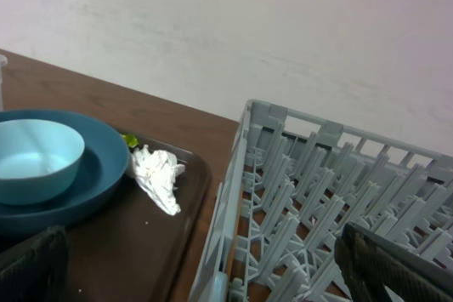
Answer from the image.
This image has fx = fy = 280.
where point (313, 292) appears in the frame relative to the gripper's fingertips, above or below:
Below.
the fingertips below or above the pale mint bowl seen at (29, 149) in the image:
Below.
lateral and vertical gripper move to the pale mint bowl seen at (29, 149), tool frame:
Left: 22 cm and down: 8 cm.
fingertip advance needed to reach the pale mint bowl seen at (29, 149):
24 cm.
